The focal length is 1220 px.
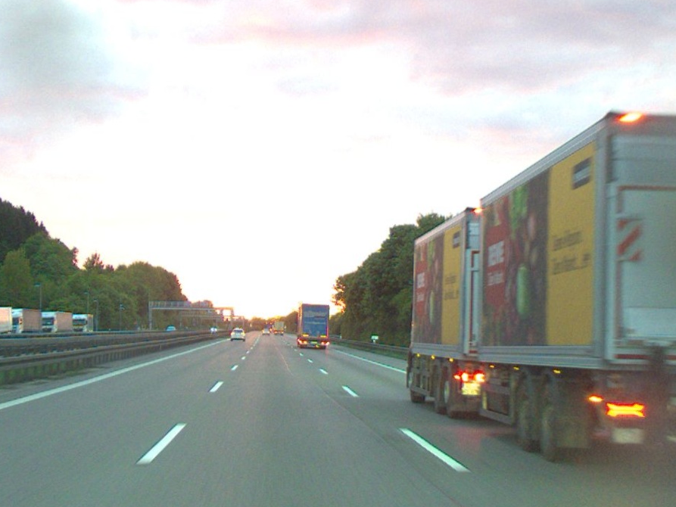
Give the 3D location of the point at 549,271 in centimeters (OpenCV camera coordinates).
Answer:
(270, 22, 1570)

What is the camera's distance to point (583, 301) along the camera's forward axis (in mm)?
13936

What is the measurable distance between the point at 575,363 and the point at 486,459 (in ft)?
7.88

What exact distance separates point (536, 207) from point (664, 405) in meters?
3.78

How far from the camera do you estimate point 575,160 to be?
14473 mm

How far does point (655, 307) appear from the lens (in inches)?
469

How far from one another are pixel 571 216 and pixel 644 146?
8.22 feet

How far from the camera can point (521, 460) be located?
636 inches

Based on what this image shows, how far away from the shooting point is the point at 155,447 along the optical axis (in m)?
16.9

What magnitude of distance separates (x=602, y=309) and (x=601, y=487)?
6.08ft

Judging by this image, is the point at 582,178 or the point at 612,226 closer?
the point at 612,226

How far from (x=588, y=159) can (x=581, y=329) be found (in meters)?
1.83

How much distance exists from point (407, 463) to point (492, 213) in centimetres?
665

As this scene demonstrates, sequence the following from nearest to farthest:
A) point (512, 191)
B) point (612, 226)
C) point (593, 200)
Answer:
point (612, 226) → point (593, 200) → point (512, 191)

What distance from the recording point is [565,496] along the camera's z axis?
1236cm

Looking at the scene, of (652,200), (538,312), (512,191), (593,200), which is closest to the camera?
(652,200)

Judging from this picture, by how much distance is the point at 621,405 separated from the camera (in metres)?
13.1

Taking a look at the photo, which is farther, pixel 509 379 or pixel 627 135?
pixel 509 379

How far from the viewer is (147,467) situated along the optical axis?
47.3 feet

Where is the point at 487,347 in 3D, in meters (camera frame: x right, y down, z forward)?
(2.49, 1.51, 20.45)

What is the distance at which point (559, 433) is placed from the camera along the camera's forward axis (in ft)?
50.5

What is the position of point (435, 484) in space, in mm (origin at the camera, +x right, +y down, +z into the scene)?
(1059, 2386, 13166)

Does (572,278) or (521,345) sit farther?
(521,345)
